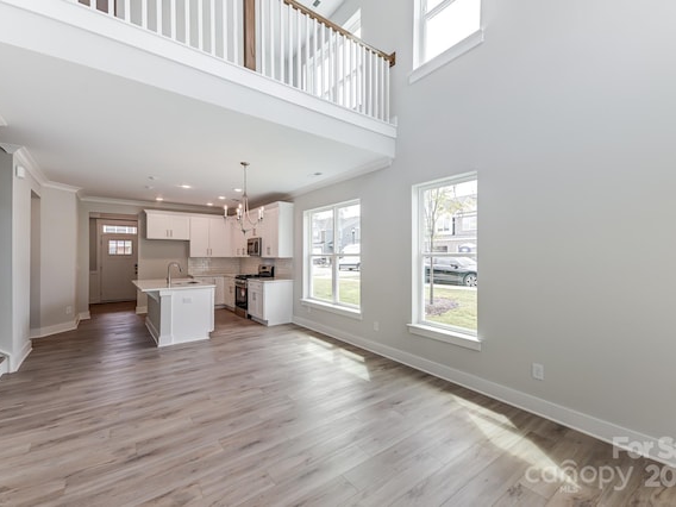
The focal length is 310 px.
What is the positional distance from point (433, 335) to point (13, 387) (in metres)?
4.26

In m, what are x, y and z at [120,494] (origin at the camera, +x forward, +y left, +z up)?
(1.79, 1.18, -1.31)

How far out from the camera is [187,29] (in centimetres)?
252

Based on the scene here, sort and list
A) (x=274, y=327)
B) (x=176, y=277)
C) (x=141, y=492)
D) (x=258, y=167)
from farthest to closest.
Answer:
(x=176, y=277) → (x=274, y=327) → (x=258, y=167) → (x=141, y=492)

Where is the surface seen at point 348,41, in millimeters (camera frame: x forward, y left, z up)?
(3998, -143, 2701)

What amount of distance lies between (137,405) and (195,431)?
808 mm

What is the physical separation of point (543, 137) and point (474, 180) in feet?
2.39

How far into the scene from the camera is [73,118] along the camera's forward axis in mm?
2967

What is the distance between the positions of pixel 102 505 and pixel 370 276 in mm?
3301

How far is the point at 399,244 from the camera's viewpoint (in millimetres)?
3900

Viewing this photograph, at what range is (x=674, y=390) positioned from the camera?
6.26 feet

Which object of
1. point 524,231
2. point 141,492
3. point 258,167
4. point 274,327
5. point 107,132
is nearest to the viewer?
point 141,492

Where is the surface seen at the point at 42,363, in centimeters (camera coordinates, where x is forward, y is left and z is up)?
(397, 352, -132)

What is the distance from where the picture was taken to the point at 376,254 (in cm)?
427

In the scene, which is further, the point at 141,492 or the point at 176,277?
the point at 176,277

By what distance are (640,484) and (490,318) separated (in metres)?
1.42

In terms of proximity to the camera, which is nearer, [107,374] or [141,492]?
[141,492]

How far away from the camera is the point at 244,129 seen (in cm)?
311

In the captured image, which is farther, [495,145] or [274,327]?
[274,327]

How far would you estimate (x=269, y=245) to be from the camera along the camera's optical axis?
251 inches

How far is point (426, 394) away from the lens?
116 inches

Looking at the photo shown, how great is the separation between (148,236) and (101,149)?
3.89 meters

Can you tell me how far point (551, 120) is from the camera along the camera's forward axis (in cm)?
249
